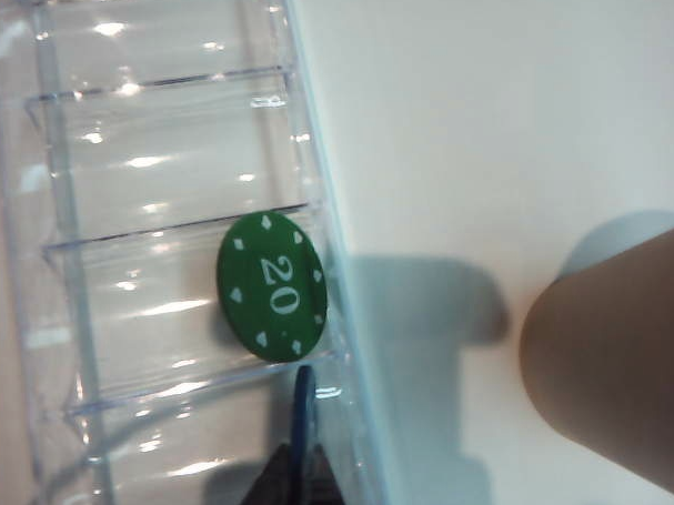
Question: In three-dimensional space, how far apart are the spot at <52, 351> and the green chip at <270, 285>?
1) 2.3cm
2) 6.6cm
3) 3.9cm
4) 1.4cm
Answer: 2

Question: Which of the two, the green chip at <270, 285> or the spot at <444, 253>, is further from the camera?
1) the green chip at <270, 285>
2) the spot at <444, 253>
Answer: 2

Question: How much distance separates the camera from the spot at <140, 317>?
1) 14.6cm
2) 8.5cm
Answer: 1

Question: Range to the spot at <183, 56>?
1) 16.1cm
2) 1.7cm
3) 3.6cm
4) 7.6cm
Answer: 1

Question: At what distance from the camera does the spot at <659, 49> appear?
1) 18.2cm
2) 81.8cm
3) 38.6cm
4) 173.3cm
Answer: 1

